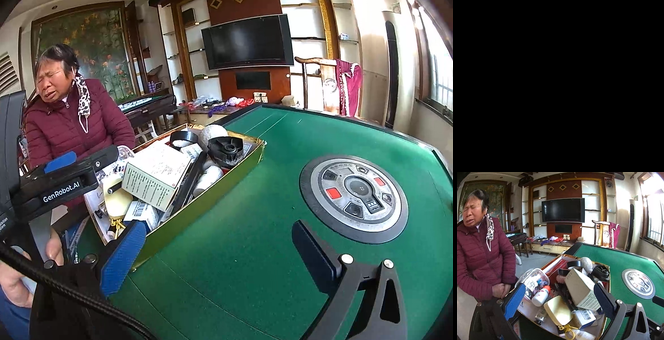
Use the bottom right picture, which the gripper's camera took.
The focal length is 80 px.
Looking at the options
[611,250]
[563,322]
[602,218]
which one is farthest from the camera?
[602,218]

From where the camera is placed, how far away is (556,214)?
6.658 ft

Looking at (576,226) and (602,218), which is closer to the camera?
(602,218)

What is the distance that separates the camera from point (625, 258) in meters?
0.44

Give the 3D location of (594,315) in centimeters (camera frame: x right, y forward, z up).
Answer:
(7.4, 13.4, -12.6)

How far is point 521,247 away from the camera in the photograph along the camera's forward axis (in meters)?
2.29

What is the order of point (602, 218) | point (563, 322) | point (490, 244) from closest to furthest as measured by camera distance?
point (563, 322)
point (490, 244)
point (602, 218)

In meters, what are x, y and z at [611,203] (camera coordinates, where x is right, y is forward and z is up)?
(1.227, 1.468, 1.296)

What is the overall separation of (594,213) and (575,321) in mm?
2215

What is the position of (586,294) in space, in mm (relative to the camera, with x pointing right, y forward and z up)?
(44, 123, -62)

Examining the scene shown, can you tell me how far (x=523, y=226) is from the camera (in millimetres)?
2456

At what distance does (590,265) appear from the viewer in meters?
0.28

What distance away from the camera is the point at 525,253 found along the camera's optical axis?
2275 mm

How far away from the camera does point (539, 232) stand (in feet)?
8.24

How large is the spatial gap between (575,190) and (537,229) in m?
1.61

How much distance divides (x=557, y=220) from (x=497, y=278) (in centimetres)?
205.8

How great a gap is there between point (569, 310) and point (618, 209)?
88.50 inches

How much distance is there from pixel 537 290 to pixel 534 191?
2.89 m

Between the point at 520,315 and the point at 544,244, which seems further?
the point at 544,244

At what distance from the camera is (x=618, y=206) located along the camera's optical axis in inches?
54.31

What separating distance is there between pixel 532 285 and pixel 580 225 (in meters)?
2.11

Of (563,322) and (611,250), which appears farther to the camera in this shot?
(611,250)

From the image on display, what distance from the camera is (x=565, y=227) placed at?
2.18 meters
